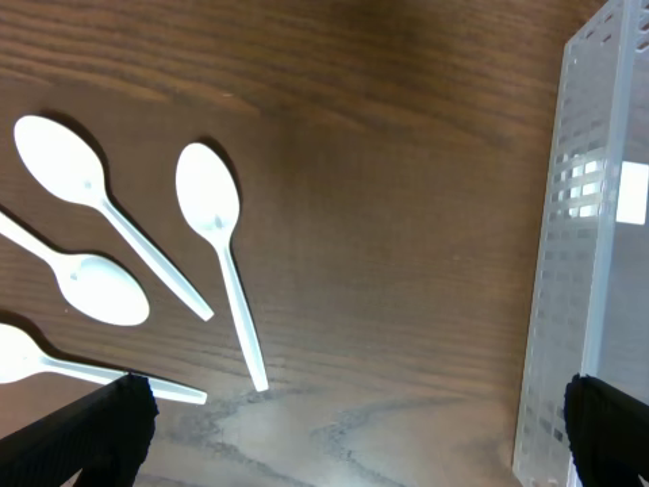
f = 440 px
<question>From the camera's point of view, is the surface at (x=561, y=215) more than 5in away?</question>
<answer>Yes.</answer>
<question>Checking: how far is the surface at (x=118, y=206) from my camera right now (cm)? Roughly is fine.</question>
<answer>About 30cm.</answer>
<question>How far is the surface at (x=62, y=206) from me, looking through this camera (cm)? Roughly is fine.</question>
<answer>About 30cm.</answer>
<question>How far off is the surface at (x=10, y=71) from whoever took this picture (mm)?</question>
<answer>About 298mm.</answer>
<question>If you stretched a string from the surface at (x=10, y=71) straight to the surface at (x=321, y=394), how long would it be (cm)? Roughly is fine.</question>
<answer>About 30cm.</answer>
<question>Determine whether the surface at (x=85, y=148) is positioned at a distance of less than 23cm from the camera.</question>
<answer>No.</answer>
